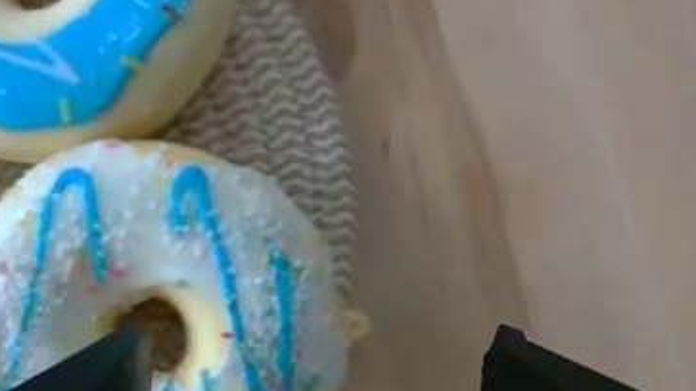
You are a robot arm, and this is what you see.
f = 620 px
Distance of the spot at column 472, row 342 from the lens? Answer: Depth: 15.9 cm.
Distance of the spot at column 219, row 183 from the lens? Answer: Depth: 11.8 cm.
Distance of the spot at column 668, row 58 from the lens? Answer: Depth: 17.9 cm.
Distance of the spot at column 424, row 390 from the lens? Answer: Depth: 15.6 cm.
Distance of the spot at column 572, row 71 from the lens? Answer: Depth: 17.5 cm.
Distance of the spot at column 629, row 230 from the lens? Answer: Depth: 17.0 cm.
